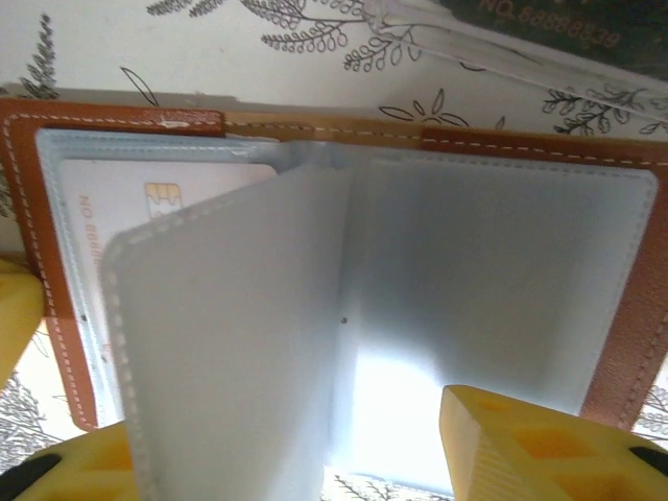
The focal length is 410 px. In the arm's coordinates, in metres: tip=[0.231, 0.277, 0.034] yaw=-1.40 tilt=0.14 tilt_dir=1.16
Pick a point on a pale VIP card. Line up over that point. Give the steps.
Pale VIP card: at (112, 197)
Where the gripper would land: (349, 355)
Offset right in the image ~ -0.057 m
Offset up in the image ~ 0.044 m
Image right, in the arm's axes = (cos(yaw), sin(yaw)) = (cos(-1.40), sin(-1.40)) = (0.170, -0.985)
Image up, in the arm's axes = (-sin(yaw), cos(yaw)) = (0.985, 0.170)
Move = offset right * image right + offset up * image up = -0.057 * (0.170, -0.985) + 0.044 * (0.985, 0.170) = (0.034, 0.064) m
Goal = tip + move = (0.231, 0.277) + (0.034, 0.064) = (0.265, 0.341) m
Length of the move = sqrt(0.034**2 + 0.064**2) = 0.072 m
Lined up already (within 0.02 m)? 0.072 >= 0.02, so no
